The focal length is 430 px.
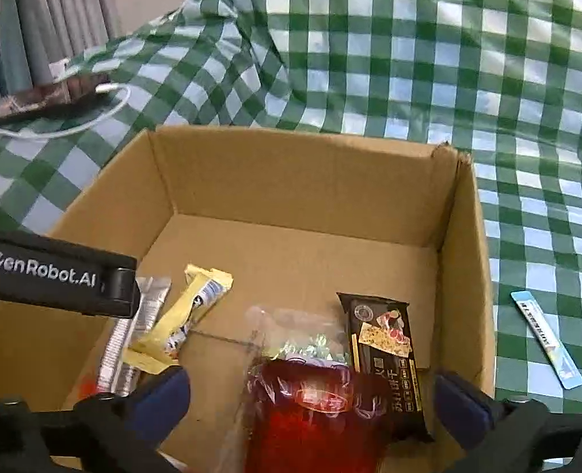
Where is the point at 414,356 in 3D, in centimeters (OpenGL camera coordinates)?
(8.7, -8.4, -28.5)

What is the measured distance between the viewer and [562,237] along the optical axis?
401mm

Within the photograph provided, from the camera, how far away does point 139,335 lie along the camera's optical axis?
0.31 meters

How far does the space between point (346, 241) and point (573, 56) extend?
1.312ft

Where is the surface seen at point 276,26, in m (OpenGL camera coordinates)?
(-0.023, 0.302, -0.569)

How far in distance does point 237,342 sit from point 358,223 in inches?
5.87

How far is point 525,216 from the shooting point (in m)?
0.43

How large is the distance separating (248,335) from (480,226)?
0.18 meters

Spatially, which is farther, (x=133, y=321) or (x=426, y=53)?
(x=426, y=53)

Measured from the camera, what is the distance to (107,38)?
2.871 ft

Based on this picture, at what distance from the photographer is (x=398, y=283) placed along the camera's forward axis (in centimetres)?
34.5

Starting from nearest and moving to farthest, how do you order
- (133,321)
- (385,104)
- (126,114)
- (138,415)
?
(138,415) → (133,321) → (126,114) → (385,104)

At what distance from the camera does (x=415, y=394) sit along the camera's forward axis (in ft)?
0.81

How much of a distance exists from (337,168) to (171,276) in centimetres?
16.8

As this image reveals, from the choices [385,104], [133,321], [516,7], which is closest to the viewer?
[133,321]

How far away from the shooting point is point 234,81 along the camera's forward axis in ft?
1.77

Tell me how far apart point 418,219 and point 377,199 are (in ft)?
0.13

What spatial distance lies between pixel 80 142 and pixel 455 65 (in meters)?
0.46

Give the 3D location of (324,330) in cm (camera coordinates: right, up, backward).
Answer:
(2.4, -6.8, -30.8)

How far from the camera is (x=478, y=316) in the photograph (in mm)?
203

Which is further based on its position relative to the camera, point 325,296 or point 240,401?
point 325,296

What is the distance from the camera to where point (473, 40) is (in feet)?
1.59

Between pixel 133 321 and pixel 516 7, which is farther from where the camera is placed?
pixel 516 7
